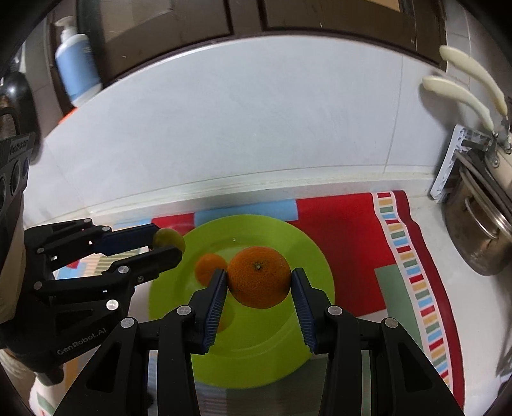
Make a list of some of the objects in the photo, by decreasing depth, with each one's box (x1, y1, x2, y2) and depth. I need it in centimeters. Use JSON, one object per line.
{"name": "colorful patchwork placemat", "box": [57, 191, 464, 415], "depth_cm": 21.6}
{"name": "green plate", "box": [149, 215, 334, 388], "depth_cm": 17.0}

